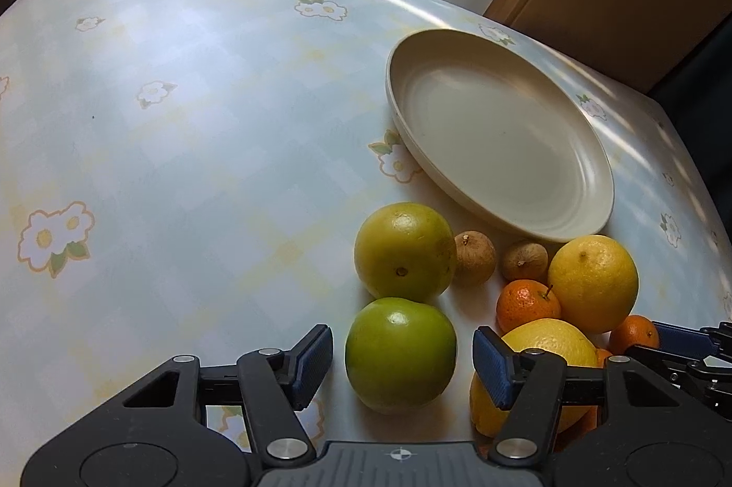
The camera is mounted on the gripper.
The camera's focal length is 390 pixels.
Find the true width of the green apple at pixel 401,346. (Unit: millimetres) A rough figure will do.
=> Measured across, the green apple at pixel 401,346 comes to 41 mm.
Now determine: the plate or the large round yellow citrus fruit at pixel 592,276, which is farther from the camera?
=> Between the large round yellow citrus fruit at pixel 592,276 and the plate, the one that lies farther from the camera is the plate.
